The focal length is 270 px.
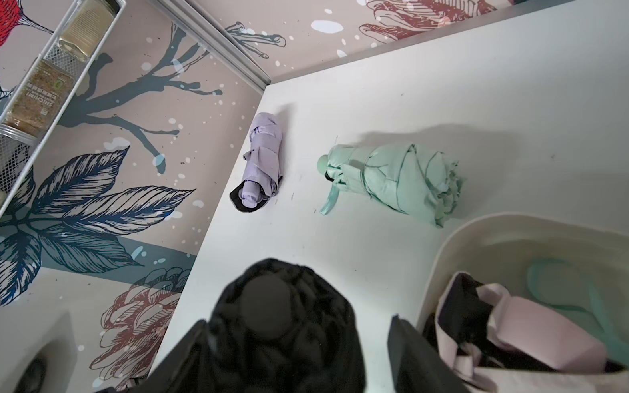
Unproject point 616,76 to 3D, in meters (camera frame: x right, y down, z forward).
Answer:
(0.265, -0.100, 0.246)

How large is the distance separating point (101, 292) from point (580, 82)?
0.797 meters

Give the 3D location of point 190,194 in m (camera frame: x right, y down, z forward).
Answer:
(-0.304, -0.006, 0.645)

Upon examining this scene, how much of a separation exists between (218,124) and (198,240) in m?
0.281

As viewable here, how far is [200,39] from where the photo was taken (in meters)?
0.600

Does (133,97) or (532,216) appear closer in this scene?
(532,216)

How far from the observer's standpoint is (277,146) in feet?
1.689

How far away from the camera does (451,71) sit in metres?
0.351

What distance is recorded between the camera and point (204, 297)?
1.725 ft

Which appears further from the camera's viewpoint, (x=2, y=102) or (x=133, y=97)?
(x=133, y=97)

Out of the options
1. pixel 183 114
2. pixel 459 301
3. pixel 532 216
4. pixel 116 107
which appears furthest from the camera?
pixel 183 114

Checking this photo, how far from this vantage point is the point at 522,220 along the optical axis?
0.194 meters

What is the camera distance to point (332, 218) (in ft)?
1.281

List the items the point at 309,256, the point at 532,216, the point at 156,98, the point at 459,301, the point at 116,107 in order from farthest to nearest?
1. the point at 156,98
2. the point at 116,107
3. the point at 309,256
4. the point at 532,216
5. the point at 459,301

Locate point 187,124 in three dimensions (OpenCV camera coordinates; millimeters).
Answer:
(-304, -161, 617)

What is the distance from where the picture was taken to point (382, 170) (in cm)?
28.3

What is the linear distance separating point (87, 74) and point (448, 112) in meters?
0.622

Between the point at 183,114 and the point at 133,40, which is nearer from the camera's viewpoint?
the point at 133,40

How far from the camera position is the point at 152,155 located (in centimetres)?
57.3

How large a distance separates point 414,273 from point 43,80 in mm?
553

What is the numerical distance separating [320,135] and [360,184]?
0.616ft

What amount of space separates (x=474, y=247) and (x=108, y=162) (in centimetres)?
62.9

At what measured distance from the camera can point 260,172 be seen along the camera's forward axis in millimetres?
457
